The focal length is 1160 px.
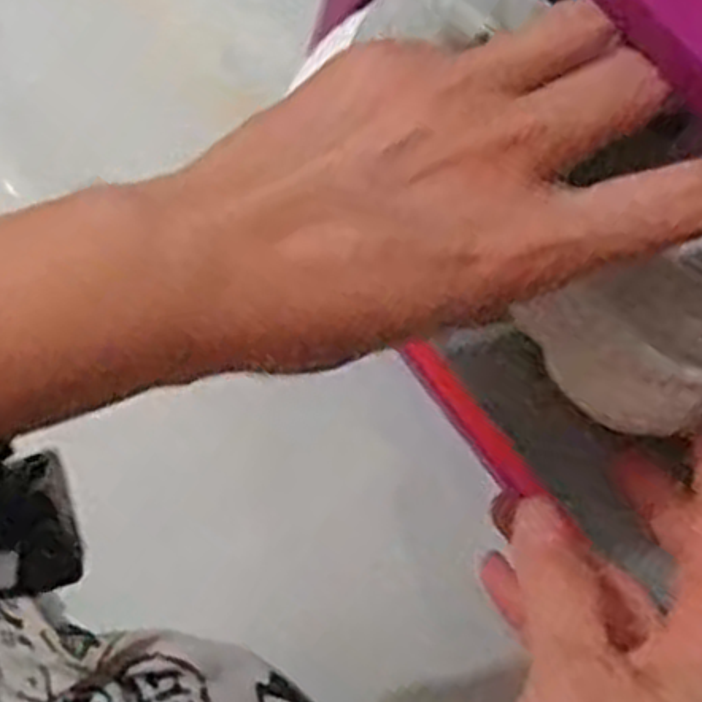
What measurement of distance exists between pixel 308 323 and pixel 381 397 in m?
0.35

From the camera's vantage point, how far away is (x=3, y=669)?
1.726 feet

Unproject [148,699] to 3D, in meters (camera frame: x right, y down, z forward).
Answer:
(-0.093, 0.158, 0.535)

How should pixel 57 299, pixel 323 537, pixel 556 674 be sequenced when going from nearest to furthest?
pixel 57 299 → pixel 556 674 → pixel 323 537

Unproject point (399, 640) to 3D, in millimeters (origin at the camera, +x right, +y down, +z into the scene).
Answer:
(21, 140, 591)

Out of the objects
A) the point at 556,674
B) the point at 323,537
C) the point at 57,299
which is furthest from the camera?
the point at 323,537

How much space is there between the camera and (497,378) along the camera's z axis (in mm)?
419

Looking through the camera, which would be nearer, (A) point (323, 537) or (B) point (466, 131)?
(B) point (466, 131)

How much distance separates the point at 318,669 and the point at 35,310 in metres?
0.38

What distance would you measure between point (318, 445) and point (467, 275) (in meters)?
0.36

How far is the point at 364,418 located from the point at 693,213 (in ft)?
1.20

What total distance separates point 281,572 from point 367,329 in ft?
1.15

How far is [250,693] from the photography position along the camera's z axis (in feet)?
1.78

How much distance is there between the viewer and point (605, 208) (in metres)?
0.27

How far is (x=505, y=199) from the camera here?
0.27 meters

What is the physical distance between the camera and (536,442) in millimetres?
415

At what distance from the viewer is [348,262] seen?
0.27 metres

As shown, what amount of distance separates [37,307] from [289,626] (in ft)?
1.23

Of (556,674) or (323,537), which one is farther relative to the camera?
(323,537)

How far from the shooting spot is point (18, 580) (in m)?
0.28

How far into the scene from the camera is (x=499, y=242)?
0.885 ft

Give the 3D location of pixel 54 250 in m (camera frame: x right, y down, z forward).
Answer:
(-0.068, -0.023, 0.260)

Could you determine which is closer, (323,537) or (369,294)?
(369,294)
